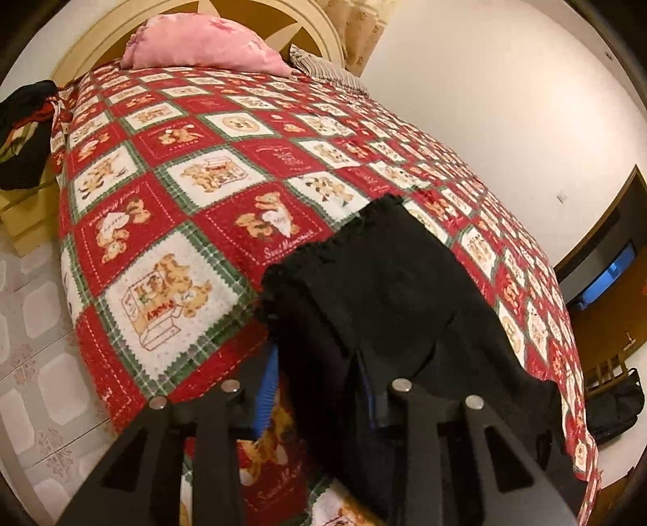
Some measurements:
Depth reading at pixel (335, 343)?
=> 11.3 centimeters
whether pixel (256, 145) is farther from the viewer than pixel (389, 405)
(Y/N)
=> Y
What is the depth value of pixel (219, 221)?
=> 17.2 centimeters
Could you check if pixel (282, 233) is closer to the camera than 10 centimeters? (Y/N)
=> N
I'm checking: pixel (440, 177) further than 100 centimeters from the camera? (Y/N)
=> N
